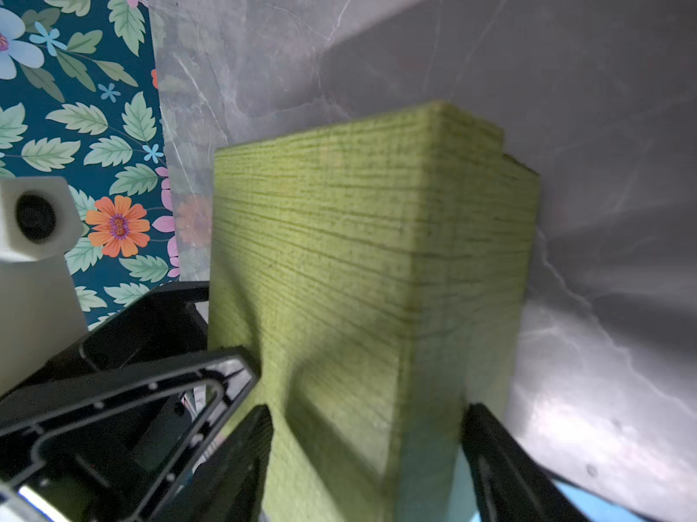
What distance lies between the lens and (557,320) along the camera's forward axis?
0.113 m

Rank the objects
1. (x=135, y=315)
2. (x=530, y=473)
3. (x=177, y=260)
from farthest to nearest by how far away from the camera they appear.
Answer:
(x=177, y=260), (x=135, y=315), (x=530, y=473)

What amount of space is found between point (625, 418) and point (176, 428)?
20.1 cm

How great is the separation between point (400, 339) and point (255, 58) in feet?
0.915

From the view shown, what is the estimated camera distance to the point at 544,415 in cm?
12.2

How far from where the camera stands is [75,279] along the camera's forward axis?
0.537 meters

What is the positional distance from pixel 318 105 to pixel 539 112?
142 millimetres

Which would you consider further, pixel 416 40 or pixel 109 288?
pixel 109 288

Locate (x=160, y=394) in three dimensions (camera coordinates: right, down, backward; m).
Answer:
(-0.069, 0.046, -0.113)

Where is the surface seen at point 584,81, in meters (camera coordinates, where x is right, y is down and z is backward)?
(0.082, -0.059, -0.095)

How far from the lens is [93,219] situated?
0.536m

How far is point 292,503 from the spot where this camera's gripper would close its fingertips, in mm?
37

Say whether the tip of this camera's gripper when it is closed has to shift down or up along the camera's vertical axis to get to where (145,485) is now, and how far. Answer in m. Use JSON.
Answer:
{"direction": "down", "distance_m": 0.032}

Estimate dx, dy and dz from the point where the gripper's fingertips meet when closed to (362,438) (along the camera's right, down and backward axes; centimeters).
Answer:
(-0.1, -0.6, 2.2)

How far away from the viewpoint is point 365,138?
7.1 cm

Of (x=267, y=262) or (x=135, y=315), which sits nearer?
(x=267, y=262)

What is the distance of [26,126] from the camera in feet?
1.536

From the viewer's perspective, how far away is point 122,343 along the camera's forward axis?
158 millimetres

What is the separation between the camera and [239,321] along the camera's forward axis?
13.7 cm

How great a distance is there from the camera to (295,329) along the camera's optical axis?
97 mm

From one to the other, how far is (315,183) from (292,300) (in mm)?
37

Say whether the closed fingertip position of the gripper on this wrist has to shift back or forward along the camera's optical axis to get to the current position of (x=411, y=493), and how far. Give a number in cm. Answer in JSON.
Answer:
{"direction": "back", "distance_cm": 2.5}

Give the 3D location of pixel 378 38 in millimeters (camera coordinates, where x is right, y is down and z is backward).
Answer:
(17, -115, -156)

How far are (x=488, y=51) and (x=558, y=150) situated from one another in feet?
0.162

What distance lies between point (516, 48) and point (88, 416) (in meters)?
0.200

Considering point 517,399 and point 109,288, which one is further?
point 109,288

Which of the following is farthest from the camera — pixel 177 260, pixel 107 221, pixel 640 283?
pixel 177 260
